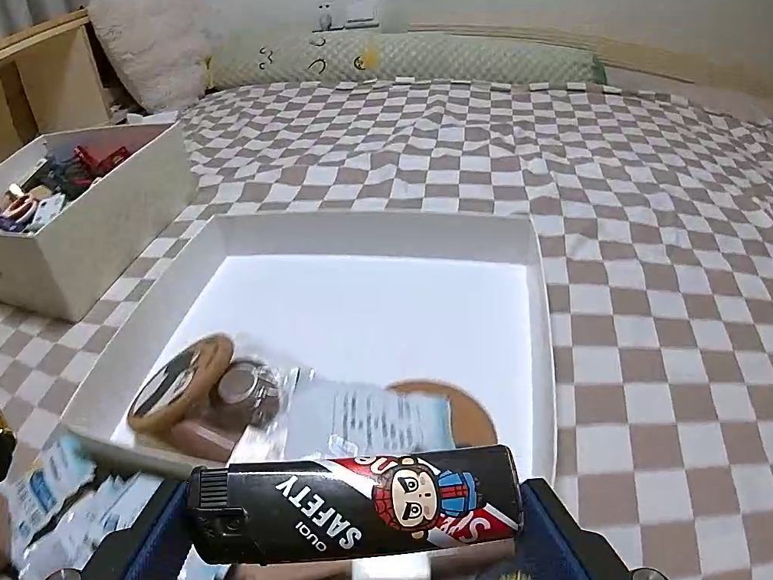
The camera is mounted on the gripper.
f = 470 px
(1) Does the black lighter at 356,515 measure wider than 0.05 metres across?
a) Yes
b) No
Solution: b) No
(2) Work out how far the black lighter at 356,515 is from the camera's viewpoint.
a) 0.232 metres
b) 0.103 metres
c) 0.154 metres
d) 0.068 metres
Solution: b) 0.103 metres
